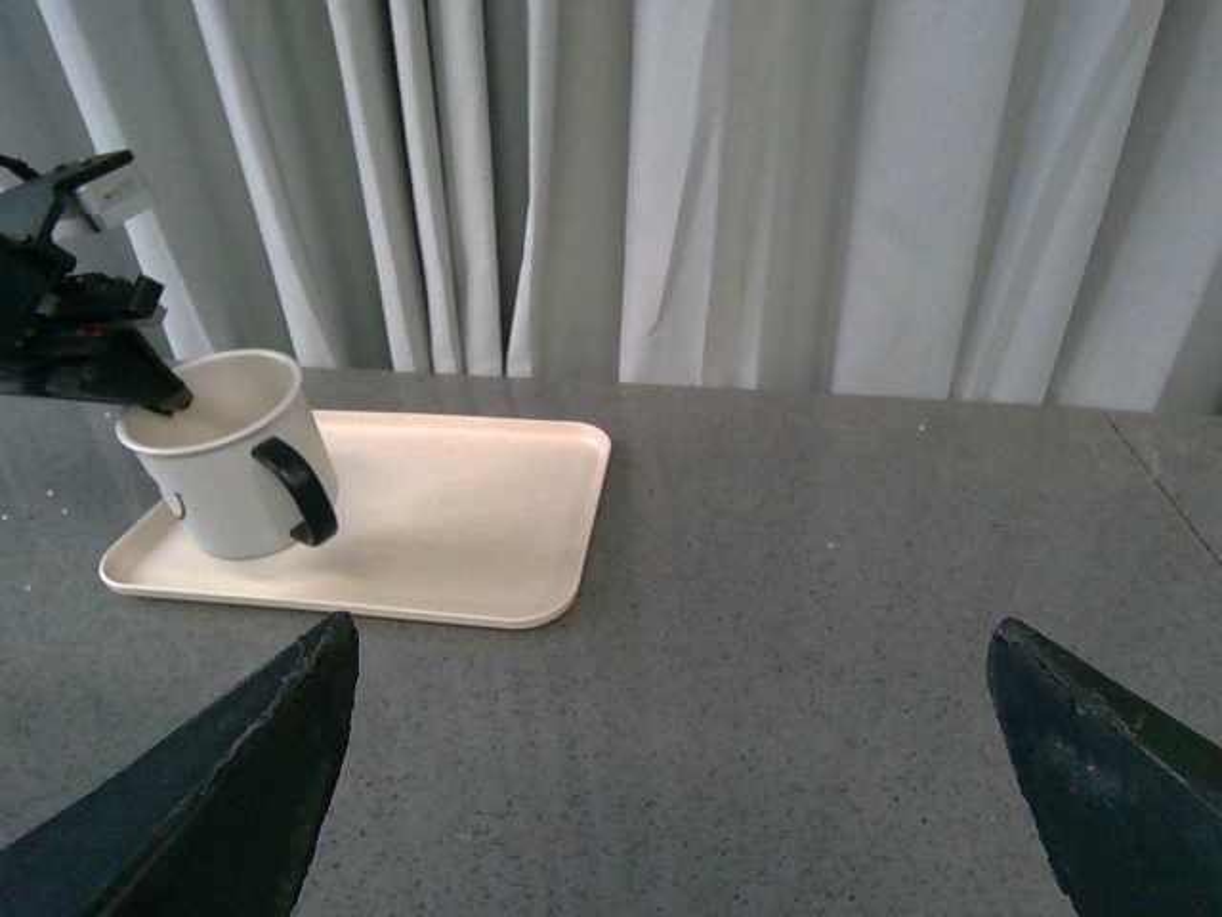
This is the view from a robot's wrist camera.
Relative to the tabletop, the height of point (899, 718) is 0 cm.
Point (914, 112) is 24 cm above the tabletop.
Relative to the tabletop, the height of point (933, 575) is 0 cm.
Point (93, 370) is 16 cm above the tabletop.
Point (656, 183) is 19 cm above the tabletop.
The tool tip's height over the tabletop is 24 cm.
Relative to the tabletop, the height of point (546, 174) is 19 cm.
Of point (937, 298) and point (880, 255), point (880, 255) is higher.
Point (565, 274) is 10 cm above the tabletop.
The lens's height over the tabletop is 31 cm.
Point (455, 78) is 26 cm above the tabletop.
